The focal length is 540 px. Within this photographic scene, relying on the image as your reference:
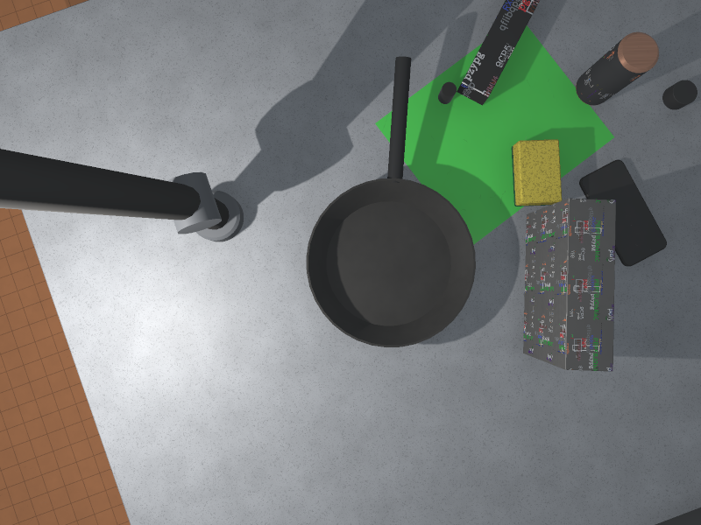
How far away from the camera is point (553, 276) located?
694 millimetres

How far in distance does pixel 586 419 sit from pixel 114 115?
839mm

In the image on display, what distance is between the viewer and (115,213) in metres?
0.504

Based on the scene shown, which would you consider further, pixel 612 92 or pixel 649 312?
pixel 649 312

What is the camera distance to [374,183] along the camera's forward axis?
2.512 feet

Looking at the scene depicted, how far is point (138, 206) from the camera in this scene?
0.526 meters

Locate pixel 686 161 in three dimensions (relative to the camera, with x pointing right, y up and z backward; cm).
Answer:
(50.8, 15.3, -81.3)

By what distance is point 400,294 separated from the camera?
2.619 feet

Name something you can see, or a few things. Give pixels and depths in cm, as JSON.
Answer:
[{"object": "sponge", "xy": [536, 172], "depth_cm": 77.6}, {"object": "cylinder", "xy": [447, 93], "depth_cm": 78.1}, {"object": "pan", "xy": [391, 251], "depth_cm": 80.1}, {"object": "box", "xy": [570, 284], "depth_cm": 65.0}]

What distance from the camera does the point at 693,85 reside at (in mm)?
791

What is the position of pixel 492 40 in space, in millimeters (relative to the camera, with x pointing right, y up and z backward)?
(205, 322, -780)

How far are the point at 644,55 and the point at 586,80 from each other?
9.9 cm

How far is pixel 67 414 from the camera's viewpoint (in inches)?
62.31

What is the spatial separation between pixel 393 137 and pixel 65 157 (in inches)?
19.36

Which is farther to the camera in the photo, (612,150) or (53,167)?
(612,150)

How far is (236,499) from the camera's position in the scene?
2.588 ft

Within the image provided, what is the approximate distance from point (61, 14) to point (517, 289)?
2.636 ft

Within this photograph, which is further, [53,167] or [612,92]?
[612,92]
